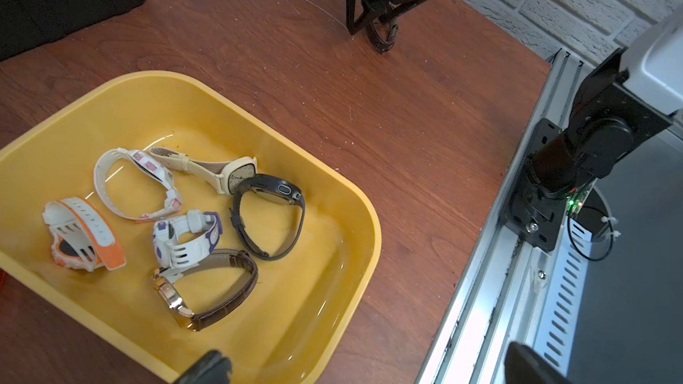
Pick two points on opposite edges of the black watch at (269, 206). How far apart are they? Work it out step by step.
Actual size ≈ 6.5 cm
Edge pixels: (254, 255), (278, 178)
Apparent size = sqrt((278 - 254)^2 + (255 - 178)^2) = 81 px
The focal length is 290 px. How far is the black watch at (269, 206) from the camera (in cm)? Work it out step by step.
Distance = focal length * actual size / apparent size = 290 * 6.5 / 81 = 23.3 cm
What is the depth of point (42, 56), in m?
0.284
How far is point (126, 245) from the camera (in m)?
0.235
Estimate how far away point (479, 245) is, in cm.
32.9
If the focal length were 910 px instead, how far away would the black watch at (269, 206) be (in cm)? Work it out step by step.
Distance = focal length * actual size / apparent size = 910 * 6.5 / 81 = 73.0 cm
